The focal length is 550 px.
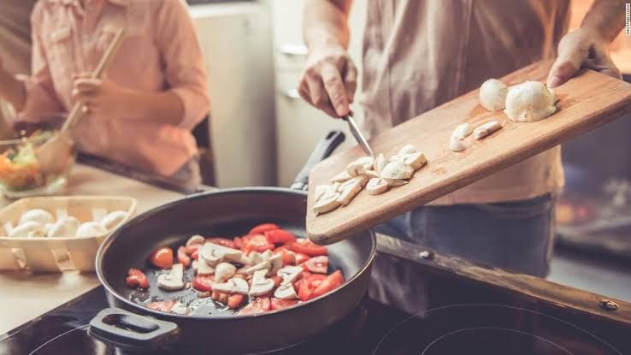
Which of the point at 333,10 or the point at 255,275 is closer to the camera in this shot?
the point at 255,275

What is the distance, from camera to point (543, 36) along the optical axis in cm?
107

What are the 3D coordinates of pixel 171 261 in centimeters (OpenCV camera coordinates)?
(-25, 14, 94)

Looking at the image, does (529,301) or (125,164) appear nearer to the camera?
(529,301)

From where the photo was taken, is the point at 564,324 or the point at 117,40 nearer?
the point at 564,324

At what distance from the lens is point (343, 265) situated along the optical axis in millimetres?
927

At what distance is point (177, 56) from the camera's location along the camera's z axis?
4.89 feet

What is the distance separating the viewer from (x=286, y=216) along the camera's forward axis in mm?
1060

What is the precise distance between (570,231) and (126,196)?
1.96 meters

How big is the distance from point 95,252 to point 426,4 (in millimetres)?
780

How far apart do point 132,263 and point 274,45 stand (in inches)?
83.6

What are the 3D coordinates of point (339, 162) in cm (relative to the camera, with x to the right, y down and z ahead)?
(4, -3, 94)

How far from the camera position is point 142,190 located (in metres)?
1.31

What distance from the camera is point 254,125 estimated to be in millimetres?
3002

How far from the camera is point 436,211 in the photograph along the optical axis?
115cm

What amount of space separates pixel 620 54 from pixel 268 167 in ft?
6.14

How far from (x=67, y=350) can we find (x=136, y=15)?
39.0 inches

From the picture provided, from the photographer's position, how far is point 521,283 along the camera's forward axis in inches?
32.6

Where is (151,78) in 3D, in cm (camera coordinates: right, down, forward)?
(-45, -28, 152)

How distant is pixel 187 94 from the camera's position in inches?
59.2

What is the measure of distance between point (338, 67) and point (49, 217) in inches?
24.6

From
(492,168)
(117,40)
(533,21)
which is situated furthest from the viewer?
(117,40)

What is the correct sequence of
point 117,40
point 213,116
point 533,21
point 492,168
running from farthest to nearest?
point 213,116, point 117,40, point 533,21, point 492,168
